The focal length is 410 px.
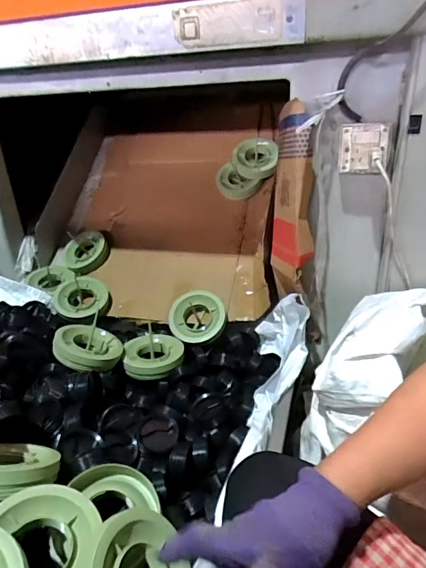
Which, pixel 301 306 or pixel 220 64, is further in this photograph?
pixel 301 306

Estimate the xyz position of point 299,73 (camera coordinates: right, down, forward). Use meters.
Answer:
(0.160, -0.391, 0.762)

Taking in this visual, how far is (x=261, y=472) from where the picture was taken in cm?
49.4

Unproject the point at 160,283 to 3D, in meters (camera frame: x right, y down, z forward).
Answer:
(-0.137, -0.002, 1.064)

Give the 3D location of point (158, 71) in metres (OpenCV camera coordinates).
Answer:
(-0.104, -0.402, 0.777)

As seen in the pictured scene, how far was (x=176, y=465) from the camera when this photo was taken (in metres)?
0.674

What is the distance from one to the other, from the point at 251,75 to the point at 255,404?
0.616m

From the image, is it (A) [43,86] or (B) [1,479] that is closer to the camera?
(B) [1,479]

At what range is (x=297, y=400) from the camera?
95.3 centimetres

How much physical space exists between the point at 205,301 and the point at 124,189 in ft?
1.449

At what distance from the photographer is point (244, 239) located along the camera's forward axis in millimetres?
1044

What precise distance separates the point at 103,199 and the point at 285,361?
71.1cm

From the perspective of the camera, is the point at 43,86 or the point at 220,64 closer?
the point at 220,64

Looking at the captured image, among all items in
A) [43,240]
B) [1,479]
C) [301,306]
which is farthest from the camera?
[43,240]

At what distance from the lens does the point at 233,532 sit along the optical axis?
0.315 m

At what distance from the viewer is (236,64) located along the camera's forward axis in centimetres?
73.0

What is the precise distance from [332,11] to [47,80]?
0.555 m

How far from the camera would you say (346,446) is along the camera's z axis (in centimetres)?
33.2

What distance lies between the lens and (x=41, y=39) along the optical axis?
2.406 feet

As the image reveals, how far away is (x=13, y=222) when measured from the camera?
111.9 cm

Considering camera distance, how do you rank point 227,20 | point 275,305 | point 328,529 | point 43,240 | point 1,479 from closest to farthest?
point 328,529
point 1,479
point 227,20
point 275,305
point 43,240

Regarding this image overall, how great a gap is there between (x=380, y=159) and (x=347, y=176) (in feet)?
0.271

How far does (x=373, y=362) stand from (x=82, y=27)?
728mm
